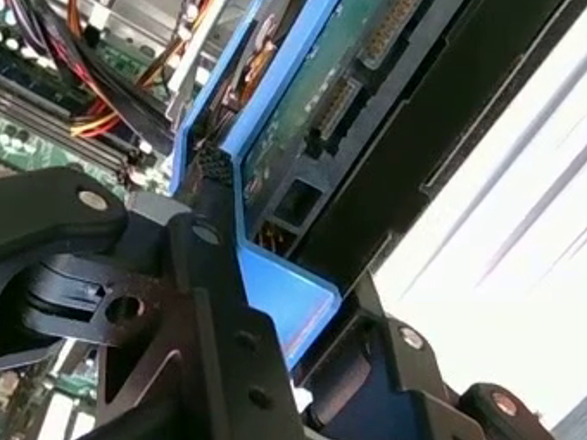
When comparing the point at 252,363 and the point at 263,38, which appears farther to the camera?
the point at 263,38

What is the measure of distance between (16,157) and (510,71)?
13.70 inches

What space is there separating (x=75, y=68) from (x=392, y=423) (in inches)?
11.12

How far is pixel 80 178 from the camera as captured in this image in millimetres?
110

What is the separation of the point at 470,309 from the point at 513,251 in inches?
2.01

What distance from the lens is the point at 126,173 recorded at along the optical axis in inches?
15.78

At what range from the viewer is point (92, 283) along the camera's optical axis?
0.106 metres

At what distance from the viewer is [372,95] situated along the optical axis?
0.132m

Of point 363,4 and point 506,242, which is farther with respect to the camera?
point 506,242

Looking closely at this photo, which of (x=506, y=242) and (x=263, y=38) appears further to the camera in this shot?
(x=506, y=242)

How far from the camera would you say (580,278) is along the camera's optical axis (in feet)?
1.601

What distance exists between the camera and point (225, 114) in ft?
0.605

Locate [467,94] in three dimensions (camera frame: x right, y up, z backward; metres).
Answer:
(0.031, 0.022, -0.128)

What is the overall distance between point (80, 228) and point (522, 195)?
1.318 feet

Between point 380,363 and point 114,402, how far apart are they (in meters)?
0.045

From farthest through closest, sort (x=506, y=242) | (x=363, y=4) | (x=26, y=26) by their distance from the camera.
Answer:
1. (x=506, y=242)
2. (x=26, y=26)
3. (x=363, y=4)

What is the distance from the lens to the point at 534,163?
17.68 inches

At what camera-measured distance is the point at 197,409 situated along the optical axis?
76 mm

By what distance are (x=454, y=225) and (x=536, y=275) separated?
72mm

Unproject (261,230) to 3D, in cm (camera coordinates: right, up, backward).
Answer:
(-0.7, -0.2, -14.2)

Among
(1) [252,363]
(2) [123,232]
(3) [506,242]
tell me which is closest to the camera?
(1) [252,363]

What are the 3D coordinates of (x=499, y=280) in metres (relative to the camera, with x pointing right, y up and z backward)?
(0.140, -0.042, -0.484)

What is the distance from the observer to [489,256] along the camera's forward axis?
1.560 ft
